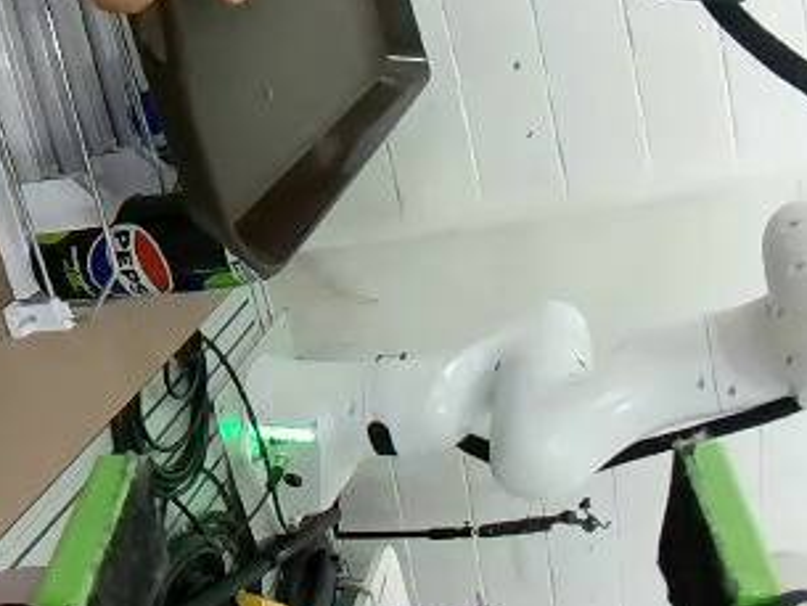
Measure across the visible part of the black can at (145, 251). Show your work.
Physical size ≈ 5.1 cm
Opposite edges: (141, 196), (149, 291)
Size in pixels = √((149 - 141)² + (291 - 196)²) = 95 px
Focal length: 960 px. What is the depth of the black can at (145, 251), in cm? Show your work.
Distance from the camera = focal length × physical size / size in pixels = 960 × 5.1 / 95 = 51.5 cm
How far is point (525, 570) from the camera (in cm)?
224.8
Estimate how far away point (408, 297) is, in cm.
223.1
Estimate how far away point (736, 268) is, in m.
1.935
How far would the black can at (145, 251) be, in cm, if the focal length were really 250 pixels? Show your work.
Distance from the camera = focal length × physical size / size in pixels = 250 × 5.1 / 95 = 13.4 cm
